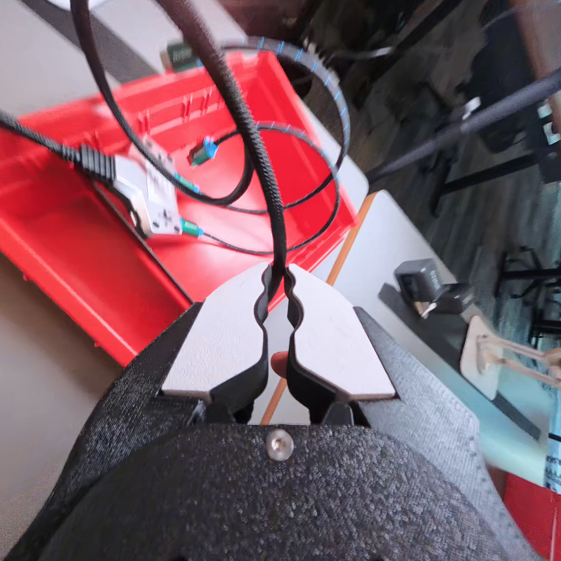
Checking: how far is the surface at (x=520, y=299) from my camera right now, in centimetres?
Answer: It's 265.8 centimetres away.
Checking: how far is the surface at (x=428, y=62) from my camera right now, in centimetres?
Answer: It's 189.7 centimetres away.
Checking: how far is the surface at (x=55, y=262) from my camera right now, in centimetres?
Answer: It's 23.0 centimetres away.
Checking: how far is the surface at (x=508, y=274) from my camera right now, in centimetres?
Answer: It's 235.2 centimetres away.
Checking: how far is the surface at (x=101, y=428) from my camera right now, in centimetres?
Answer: It's 5.5 centimetres away.
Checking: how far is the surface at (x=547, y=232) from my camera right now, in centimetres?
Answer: It's 322.4 centimetres away.
